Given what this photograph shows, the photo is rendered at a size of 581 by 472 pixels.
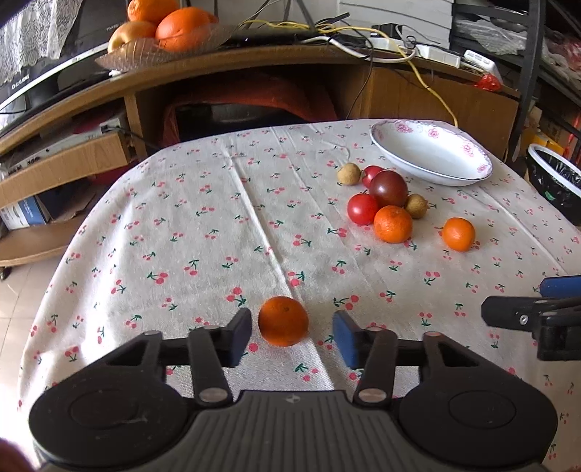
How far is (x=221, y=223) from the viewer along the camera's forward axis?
247mm

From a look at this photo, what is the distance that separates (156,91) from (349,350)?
50.5 centimetres

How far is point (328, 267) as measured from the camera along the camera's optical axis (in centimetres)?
21.0

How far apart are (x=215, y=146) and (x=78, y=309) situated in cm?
28.5

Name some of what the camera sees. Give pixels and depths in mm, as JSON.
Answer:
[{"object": "wooden desk", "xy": [254, 65], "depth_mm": 349}, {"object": "small orange", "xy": [284, 320], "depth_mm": 143}]

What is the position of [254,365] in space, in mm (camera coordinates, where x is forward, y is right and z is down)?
(154, -23, 69)

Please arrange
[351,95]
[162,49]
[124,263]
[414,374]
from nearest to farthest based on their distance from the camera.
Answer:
[414,374] < [124,263] < [162,49] < [351,95]

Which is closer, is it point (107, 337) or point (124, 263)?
point (107, 337)

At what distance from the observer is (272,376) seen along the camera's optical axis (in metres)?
0.149

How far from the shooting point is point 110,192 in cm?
29.6

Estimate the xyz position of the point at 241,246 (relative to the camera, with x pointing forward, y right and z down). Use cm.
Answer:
(22.6, -4.3, -0.5)

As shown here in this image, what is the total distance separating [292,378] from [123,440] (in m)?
0.122

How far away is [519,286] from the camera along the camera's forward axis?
7.50 inches

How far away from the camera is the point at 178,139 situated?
0.412m

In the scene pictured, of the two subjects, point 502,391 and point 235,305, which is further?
point 235,305

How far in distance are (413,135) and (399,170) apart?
0.109m

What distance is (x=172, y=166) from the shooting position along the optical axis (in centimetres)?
32.7

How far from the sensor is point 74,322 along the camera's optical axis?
0.576 ft
